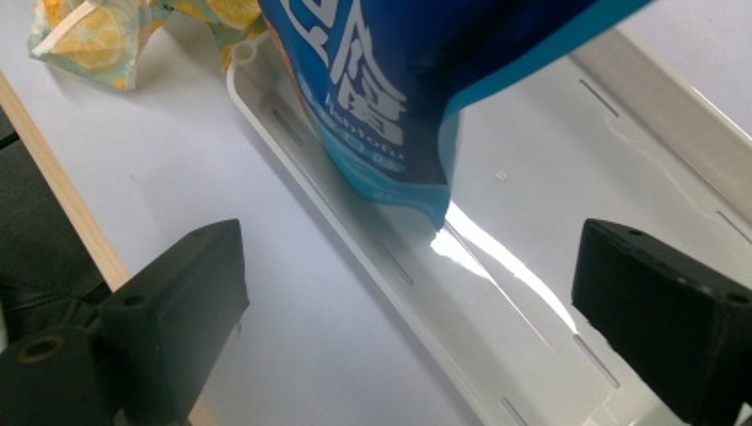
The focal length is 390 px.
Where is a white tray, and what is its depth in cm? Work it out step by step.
Pixel: (563, 164)
Edge pixels: (385, 291), (622, 107)
Apparent span = √((622 − 385)² + (291 − 107)²) = 300 px
True span ≈ 19.4 cm
Depth = focal length × true span ÷ apparent span = 390 × 19.4 ÷ 300 = 25.2 cm
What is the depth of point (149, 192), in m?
0.262
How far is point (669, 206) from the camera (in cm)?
23.4
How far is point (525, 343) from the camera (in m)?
0.223
